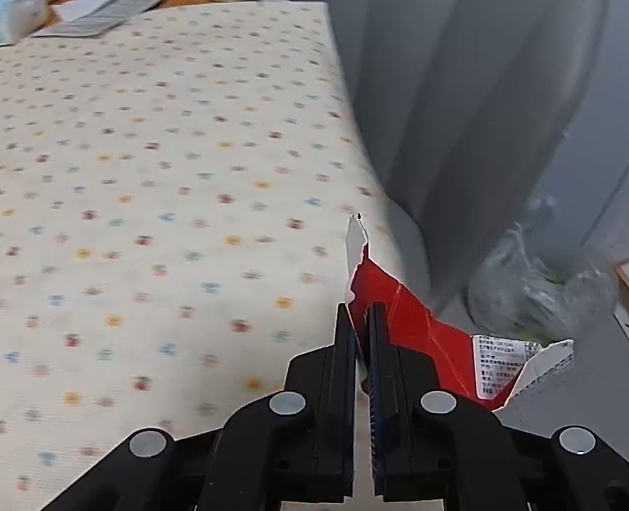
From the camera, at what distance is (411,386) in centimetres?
8.8

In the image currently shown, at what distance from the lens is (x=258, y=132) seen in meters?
0.314

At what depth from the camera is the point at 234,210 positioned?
26.4cm

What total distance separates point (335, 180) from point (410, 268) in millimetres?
352

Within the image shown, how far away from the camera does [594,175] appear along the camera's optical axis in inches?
35.98

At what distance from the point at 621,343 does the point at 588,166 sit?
51.1 cm

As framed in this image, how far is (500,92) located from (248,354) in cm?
43.2

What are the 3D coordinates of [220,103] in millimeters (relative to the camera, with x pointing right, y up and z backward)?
(-76, 119, -335)

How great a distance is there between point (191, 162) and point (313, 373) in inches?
8.98

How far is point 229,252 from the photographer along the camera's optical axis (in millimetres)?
244

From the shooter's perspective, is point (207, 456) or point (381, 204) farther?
point (381, 204)

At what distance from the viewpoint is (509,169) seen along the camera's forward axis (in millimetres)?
447

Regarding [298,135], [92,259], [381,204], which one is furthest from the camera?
[298,135]

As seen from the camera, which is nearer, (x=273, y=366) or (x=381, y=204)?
(x=273, y=366)

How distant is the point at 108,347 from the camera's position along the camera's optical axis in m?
0.202

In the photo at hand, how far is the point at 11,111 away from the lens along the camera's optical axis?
319 millimetres

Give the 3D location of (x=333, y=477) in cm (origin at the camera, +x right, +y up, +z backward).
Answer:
(0.2, -3.8, -6.9)

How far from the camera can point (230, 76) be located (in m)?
0.362

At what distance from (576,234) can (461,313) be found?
0.366 m

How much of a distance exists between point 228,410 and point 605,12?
1.685ft

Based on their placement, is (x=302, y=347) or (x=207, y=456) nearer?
(x=207, y=456)

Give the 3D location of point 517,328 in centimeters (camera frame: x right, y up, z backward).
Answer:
(48.2, -18.6, -98.9)

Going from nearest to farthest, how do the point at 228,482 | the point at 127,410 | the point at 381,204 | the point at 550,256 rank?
1. the point at 228,482
2. the point at 127,410
3. the point at 381,204
4. the point at 550,256
